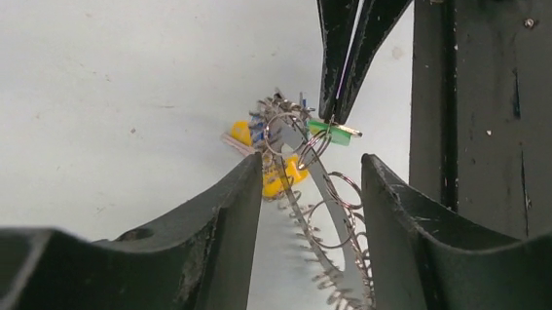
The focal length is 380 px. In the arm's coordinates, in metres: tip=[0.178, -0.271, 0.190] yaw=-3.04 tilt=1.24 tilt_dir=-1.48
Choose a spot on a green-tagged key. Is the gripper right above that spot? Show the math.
Green-tagged key: pixel (343, 134)
Going straight down, the gripper lands at: (306, 215)
Offset right in the image ≈ 0.015 m
Offset up in the image ≈ 0.020 m
Image right, in the arm's axes = (cos(yaw), sin(yaw)) = (cos(-3.04), sin(-3.04)) = (-0.995, -0.101)
Image up, in the arm's axes = (-sin(yaw), cos(yaw)) = (0.101, -0.995)
Move = offset right * image right + offset up * image up = 0.015 * (-0.995, -0.101) + 0.020 * (0.101, -0.995) = (-0.013, -0.021) m
Goal = tip + move = (0.178, -0.271) + (-0.013, -0.021) = (0.165, -0.292) m
Distance to move = sqrt((-0.013)^2 + (-0.021)^2) = 0.025 m
Lined up (within 0.02 m)? 0.025 >= 0.02, so no
